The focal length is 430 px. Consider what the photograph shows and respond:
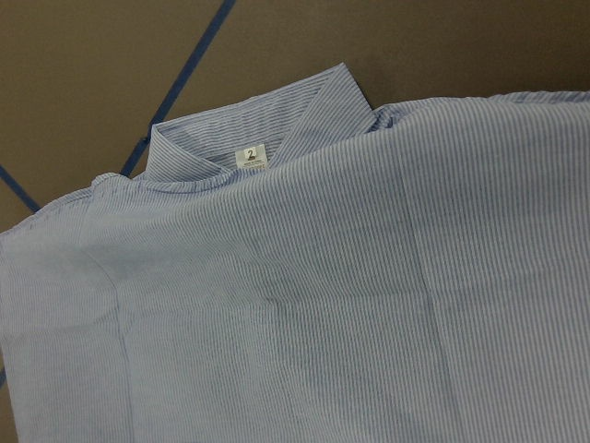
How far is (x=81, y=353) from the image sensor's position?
386mm

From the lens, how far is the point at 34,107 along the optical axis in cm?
40.6

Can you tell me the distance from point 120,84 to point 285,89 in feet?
0.511

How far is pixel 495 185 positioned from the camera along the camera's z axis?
0.779 ft

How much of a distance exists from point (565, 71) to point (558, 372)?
17.5cm

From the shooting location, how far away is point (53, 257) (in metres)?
0.396

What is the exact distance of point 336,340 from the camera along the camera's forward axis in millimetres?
284

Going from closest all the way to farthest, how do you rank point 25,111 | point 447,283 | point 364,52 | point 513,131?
point 513,131 → point 447,283 → point 364,52 → point 25,111

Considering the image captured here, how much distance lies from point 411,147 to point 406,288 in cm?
8.8

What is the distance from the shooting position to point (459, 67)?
0.896 ft

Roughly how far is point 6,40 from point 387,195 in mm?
413

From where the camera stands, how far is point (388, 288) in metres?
0.270

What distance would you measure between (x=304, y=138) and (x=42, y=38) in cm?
28.8

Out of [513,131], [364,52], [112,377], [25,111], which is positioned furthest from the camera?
[25,111]

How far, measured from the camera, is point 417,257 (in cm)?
26.0

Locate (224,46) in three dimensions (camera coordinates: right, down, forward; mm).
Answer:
(-56, -135, 332)

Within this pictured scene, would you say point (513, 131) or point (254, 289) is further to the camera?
point (254, 289)

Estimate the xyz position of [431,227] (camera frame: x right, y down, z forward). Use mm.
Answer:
(81, 4, 253)

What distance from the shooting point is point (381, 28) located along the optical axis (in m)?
0.291

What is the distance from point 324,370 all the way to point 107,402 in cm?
21.5

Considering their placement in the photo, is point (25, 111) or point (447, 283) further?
point (25, 111)

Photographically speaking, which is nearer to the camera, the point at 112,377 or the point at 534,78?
the point at 534,78

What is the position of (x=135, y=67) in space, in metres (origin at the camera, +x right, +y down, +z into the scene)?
(-0.136, -0.129, 0.362)
